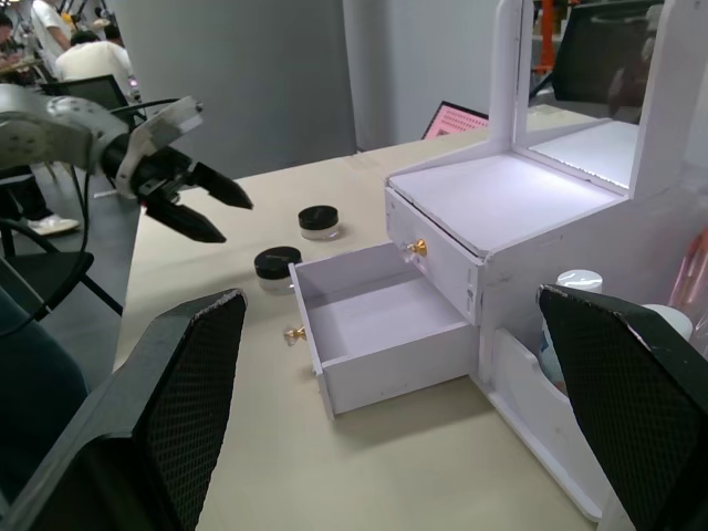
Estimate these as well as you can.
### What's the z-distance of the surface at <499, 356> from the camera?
11.4 inches

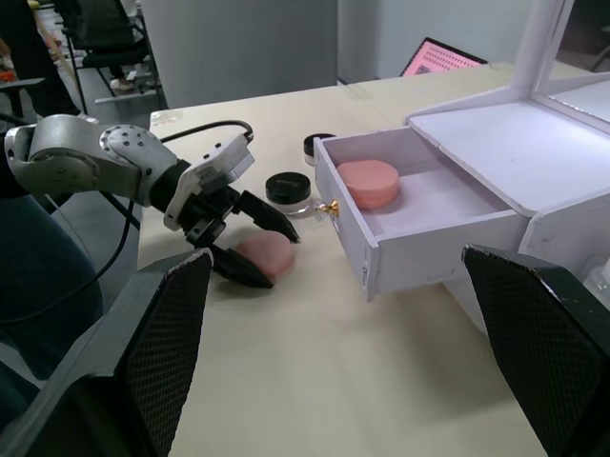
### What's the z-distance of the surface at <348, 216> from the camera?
9.9 inches

